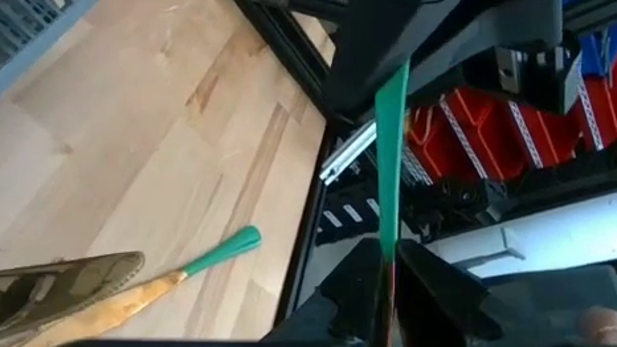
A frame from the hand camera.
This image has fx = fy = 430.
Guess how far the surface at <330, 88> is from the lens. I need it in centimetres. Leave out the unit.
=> 13
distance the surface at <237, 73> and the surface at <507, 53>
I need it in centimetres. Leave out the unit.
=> 36
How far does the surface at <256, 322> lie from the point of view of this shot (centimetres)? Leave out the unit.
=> 40
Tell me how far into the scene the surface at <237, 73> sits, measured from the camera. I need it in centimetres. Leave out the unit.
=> 50
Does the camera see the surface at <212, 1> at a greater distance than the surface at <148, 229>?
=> yes
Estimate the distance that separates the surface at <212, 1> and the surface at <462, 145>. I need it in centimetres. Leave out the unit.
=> 210
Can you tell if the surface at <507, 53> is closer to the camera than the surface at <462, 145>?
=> yes
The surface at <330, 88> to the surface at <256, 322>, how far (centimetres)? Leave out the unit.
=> 32
